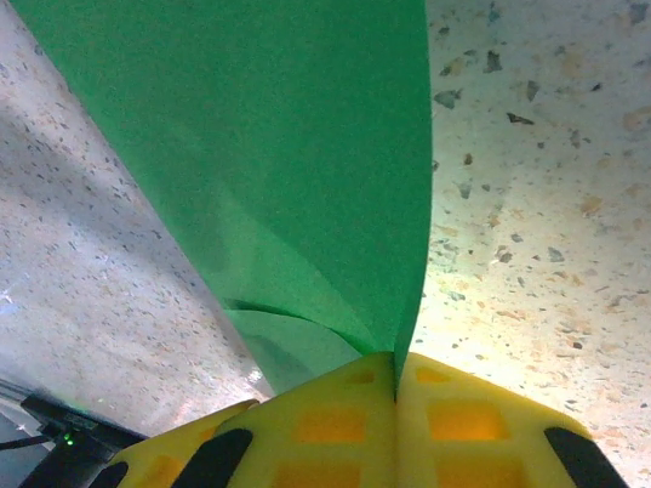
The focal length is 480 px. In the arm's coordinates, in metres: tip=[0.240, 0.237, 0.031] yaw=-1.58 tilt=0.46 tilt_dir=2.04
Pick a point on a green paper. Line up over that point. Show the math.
Green paper: pixel (240, 44)
Where the gripper would land: (436, 294)
Offset right in the image ≈ -0.037 m
Offset up in the image ≈ 0.056 m
Image right, in the arm's axes = (cos(yaw), sin(yaw)) = (cos(-1.58), sin(-1.58)) = (-0.009, -1.000)
Image up, in the arm's axes = (-sin(yaw), cos(yaw)) = (1.000, -0.009)
Move = offset right × image right + offset up × image up = -0.037 × (-0.009, -1.000) + 0.056 × (1.000, -0.009) = (0.056, 0.036) m
Target = tip + move = (0.240, 0.237) + (0.056, 0.036) = (0.296, 0.273) m
Distance to move = √(0.056² + 0.036²) = 0.067 m
Lined up to begin with (within 0.02 m)? 0.067 ≥ 0.02, so no
